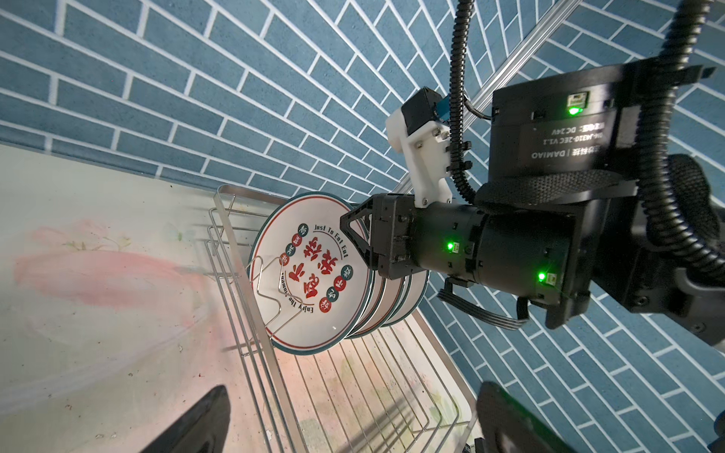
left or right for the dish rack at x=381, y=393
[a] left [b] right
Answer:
b
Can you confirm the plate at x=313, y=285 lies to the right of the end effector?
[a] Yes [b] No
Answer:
b
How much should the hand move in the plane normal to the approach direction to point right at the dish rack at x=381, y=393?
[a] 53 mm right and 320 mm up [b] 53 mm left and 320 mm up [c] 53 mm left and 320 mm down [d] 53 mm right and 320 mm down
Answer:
d
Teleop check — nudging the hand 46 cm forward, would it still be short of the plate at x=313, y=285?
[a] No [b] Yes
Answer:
a
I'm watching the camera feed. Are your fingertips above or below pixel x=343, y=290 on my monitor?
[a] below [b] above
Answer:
a
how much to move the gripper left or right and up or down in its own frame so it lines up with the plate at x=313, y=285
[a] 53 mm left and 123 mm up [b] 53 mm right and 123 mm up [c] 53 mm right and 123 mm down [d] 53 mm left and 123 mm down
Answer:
d
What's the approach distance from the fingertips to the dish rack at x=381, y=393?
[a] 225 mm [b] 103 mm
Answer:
a
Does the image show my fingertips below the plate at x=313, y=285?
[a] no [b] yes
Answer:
b
